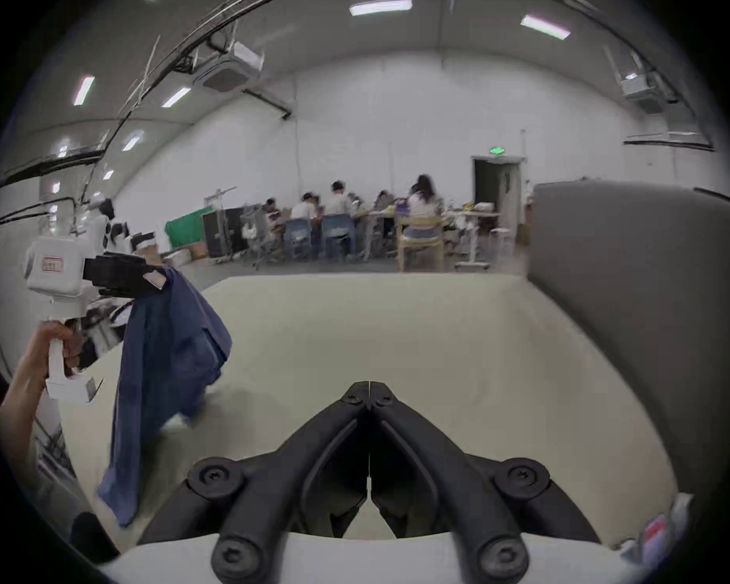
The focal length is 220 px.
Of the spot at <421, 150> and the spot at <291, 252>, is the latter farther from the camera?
No.
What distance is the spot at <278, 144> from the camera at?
5.24m.
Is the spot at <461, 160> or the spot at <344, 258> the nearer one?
The spot at <344, 258>.
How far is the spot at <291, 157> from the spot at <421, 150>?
3.55m.
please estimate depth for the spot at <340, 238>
3.11m.
